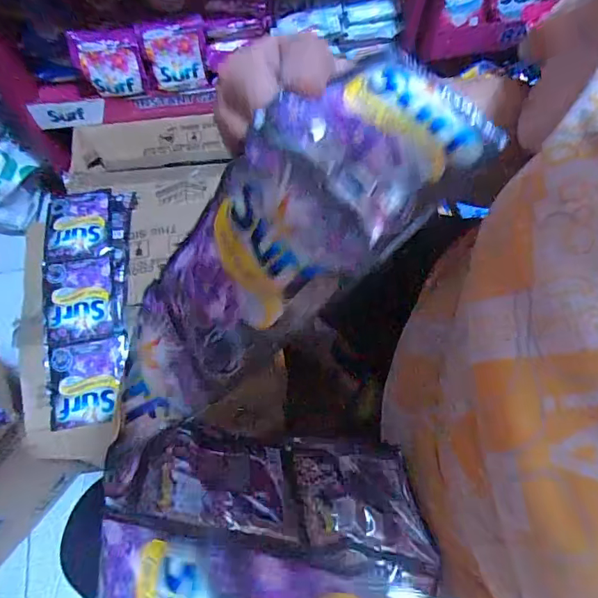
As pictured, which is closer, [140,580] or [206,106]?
[140,580]

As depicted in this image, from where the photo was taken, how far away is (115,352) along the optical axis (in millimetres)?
579

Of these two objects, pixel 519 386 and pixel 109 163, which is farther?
pixel 109 163

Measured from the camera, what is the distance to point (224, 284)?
0.241 meters

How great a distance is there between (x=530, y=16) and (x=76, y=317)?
27.72 inches

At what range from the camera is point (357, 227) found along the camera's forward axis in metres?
0.212

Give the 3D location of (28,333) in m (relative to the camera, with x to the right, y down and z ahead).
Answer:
(-0.329, 0.042, 0.579)

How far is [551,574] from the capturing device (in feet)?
0.572

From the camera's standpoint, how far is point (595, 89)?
0.664 feet

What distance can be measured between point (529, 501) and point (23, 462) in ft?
2.021

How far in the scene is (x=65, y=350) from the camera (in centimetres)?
57.5

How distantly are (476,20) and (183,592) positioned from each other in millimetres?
825

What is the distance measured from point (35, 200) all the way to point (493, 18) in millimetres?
896

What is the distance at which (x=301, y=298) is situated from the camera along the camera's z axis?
0.217 meters

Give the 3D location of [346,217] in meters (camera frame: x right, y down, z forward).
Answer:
(0.021, -0.036, 0.212)

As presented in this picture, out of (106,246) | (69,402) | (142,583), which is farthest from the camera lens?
(106,246)

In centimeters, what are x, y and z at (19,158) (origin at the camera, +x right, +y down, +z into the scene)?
(-50.6, -25.3, 86.2)

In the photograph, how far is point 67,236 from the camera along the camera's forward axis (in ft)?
2.088

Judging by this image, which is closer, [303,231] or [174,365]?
[303,231]

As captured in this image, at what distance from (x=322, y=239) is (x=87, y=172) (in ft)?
2.107

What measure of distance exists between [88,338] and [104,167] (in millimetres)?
298

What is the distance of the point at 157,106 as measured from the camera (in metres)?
0.770

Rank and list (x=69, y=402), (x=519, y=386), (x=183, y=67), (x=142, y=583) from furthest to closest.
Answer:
(x=183, y=67) → (x=69, y=402) → (x=142, y=583) → (x=519, y=386)
